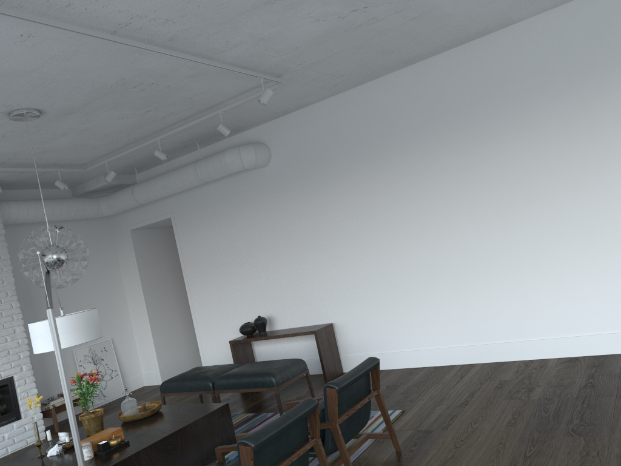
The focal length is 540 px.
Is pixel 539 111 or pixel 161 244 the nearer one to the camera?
pixel 539 111

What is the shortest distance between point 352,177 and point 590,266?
2625 mm

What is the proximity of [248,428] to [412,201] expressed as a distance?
288 centimetres

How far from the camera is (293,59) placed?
4.78m

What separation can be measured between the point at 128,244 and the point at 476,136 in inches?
218

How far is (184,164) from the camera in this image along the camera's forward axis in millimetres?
7624

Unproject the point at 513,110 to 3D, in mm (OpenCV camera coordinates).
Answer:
(1969, -1186, 5219)

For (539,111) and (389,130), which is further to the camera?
(389,130)

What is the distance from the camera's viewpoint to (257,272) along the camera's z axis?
7094 mm

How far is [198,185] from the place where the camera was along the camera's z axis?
7520 mm

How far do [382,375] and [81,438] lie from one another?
3101 millimetres

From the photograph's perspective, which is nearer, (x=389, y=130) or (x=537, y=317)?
(x=537, y=317)

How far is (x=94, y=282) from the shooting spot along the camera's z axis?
26.7ft

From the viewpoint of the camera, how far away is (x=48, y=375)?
7291 millimetres

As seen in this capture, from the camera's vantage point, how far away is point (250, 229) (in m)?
7.10

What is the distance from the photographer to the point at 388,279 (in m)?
6.09

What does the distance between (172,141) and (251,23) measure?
122 inches

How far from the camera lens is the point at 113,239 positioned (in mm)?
8566

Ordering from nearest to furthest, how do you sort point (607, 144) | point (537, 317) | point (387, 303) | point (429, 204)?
point (607, 144) < point (537, 317) < point (429, 204) < point (387, 303)

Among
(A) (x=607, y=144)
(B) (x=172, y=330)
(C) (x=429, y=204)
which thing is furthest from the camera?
(B) (x=172, y=330)

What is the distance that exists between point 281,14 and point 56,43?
1.53m

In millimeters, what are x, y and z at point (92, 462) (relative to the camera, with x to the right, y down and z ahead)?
(-1541, 1622, 3800)

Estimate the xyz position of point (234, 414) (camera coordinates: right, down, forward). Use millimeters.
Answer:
(-801, 1919, 5703)
